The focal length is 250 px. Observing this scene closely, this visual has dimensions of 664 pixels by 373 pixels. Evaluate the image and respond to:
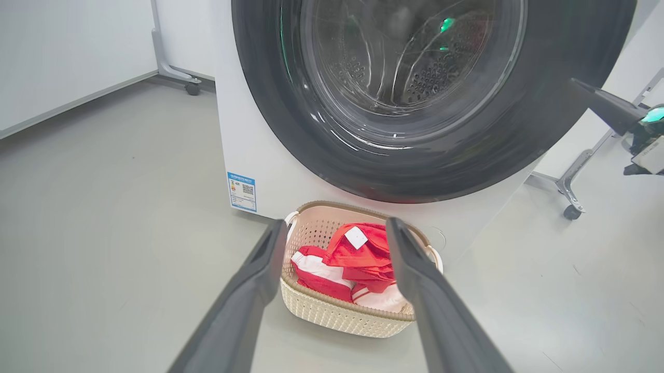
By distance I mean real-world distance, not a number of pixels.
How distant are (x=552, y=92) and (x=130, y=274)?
73.4 cm

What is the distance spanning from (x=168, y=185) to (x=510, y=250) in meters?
1.07

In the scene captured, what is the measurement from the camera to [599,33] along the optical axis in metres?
0.28

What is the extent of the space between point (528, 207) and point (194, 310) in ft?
4.26

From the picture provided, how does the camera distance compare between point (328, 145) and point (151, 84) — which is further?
point (151, 84)

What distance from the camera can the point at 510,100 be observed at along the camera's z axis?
36.7 centimetres

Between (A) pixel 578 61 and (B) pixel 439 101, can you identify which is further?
(B) pixel 439 101

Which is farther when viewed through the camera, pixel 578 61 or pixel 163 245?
pixel 163 245

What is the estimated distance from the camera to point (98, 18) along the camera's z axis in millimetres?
741

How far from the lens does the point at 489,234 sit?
0.88 meters

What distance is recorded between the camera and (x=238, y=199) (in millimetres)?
644

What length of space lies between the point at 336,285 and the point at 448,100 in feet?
1.27

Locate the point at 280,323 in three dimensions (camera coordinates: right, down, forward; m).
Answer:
(-0.101, 0.234, 0.471)

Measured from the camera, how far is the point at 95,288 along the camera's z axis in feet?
1.33

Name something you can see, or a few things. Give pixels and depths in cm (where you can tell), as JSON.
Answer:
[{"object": "blue sticker", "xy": [241, 192], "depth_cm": 62.7}, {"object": "white washing machine", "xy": [259, 134], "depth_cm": 52.2}, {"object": "washing machine door", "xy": [264, 93], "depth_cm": 44.1}, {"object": "bulging clear glass", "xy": [409, 68]}]

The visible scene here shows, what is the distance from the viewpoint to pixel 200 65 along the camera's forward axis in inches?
39.57

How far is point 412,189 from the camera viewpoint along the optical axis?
471mm

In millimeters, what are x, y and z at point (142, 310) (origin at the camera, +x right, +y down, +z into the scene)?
(-323, 187, 409)
